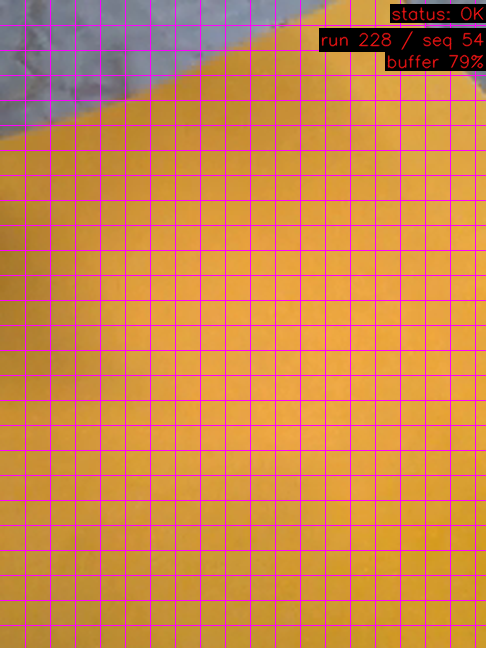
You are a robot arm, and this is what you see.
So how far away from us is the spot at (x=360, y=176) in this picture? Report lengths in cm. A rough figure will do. The range from the camera to the spot at (x=360, y=176) is 15 cm.
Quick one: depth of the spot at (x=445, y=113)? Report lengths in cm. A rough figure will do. Looking through the camera, the spot at (x=445, y=113) is about 18 cm away.
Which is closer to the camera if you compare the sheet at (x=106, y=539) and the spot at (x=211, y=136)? In this photo, of the sheet at (x=106, y=539) and the spot at (x=211, y=136), the one closer to the camera is the sheet at (x=106, y=539).
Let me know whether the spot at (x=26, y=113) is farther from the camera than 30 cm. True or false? False.
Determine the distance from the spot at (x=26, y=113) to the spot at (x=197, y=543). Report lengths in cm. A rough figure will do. The distance from the spot at (x=26, y=113) to the spot at (x=197, y=543) is 8 cm.
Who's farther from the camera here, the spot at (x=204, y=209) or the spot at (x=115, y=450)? Of the spot at (x=204, y=209) and the spot at (x=115, y=450), the one sitting further away is the spot at (x=204, y=209).
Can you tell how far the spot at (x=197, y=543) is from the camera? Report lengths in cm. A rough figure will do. Looking through the camera, the spot at (x=197, y=543) is about 9 cm away.
